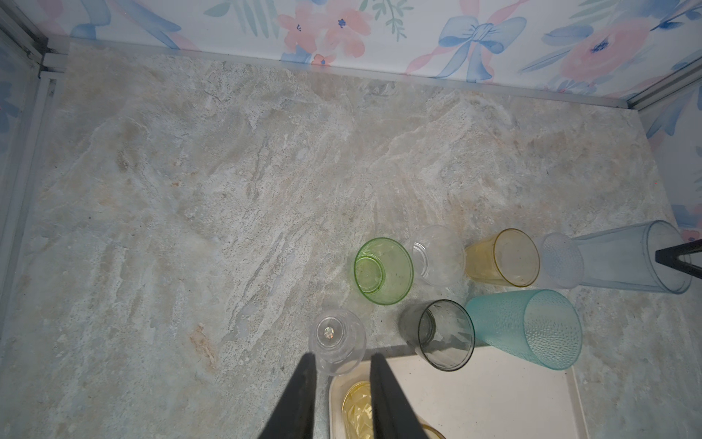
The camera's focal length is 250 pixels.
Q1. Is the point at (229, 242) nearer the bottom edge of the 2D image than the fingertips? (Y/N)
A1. N

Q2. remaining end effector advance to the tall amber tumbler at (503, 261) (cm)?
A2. 20.4 cm

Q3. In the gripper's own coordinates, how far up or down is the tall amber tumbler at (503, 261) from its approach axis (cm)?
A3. down 9.9 cm

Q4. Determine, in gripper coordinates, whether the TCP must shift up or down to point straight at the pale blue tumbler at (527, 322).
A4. down

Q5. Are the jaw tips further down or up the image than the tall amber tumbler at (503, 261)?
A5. down

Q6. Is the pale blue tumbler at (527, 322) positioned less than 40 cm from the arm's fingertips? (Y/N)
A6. Y

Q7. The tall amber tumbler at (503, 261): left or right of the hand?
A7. right

